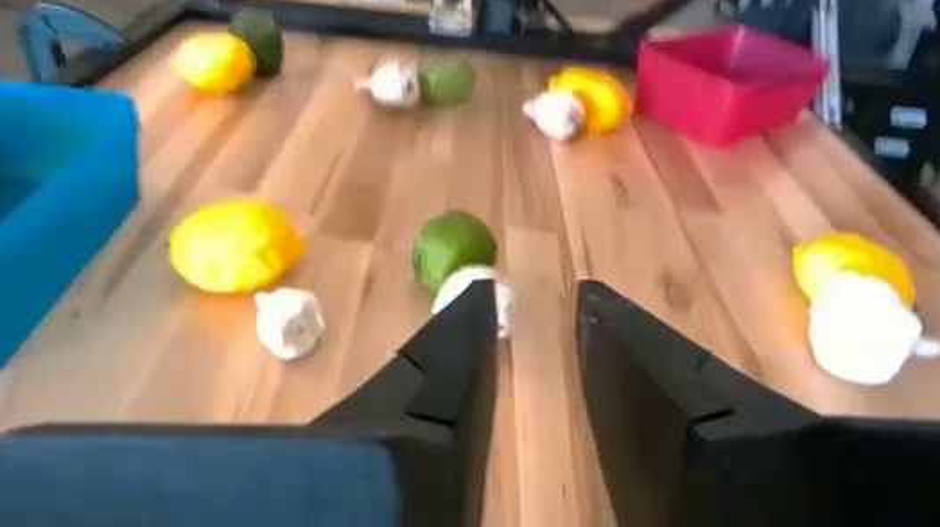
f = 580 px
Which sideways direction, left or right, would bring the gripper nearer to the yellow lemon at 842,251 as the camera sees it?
right
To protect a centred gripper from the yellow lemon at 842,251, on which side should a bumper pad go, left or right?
right
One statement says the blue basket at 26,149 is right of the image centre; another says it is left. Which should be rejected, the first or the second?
the first
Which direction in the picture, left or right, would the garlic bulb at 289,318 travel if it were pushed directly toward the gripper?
right
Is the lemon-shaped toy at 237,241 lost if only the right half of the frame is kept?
yes
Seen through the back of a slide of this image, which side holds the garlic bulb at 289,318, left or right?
right
